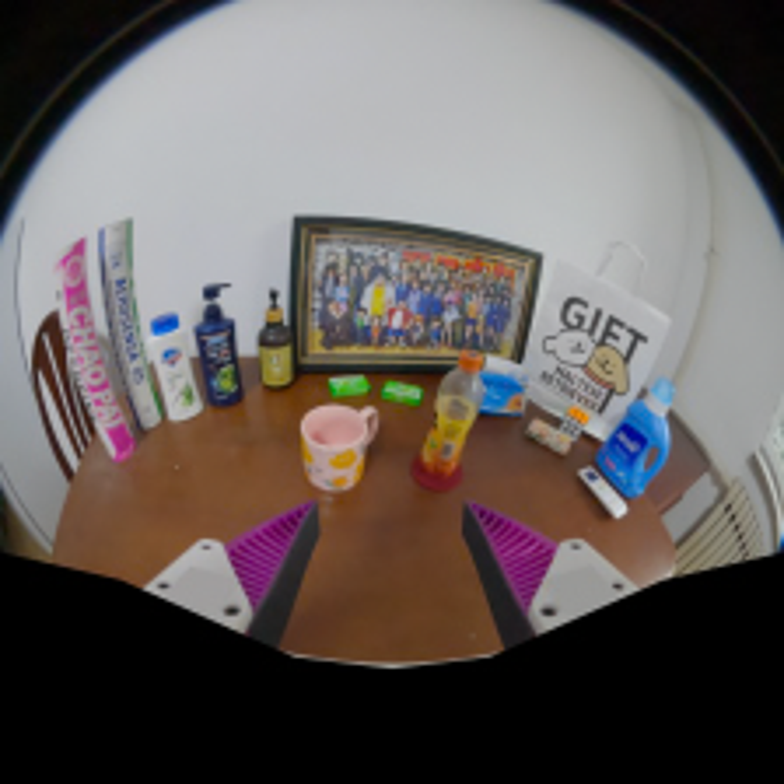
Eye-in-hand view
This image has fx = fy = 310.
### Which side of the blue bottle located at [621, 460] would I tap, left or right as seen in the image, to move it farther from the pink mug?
left

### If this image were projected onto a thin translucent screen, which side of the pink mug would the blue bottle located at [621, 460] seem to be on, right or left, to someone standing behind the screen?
left

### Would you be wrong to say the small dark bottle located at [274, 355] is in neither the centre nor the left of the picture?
yes

